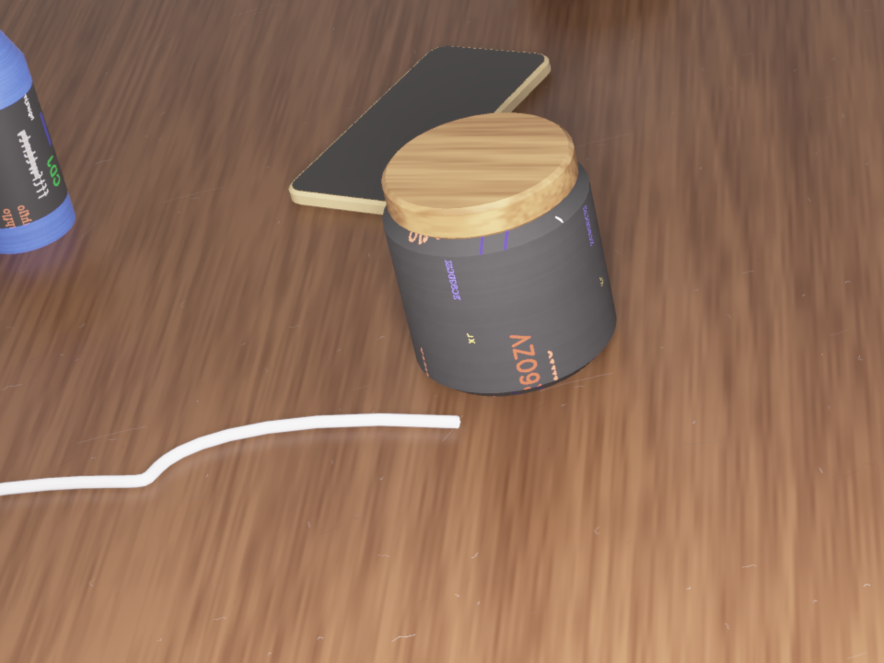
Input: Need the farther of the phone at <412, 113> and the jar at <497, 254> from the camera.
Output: The phone
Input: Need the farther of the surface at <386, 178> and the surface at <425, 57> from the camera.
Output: The surface at <425, 57>
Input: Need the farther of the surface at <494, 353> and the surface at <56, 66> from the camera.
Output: The surface at <56, 66>
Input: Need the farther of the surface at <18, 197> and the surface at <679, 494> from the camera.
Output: The surface at <18, 197>
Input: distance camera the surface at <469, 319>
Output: 109.3 centimetres
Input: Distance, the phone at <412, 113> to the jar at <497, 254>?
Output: 27.9 centimetres
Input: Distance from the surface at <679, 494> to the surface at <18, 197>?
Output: 42.3 centimetres
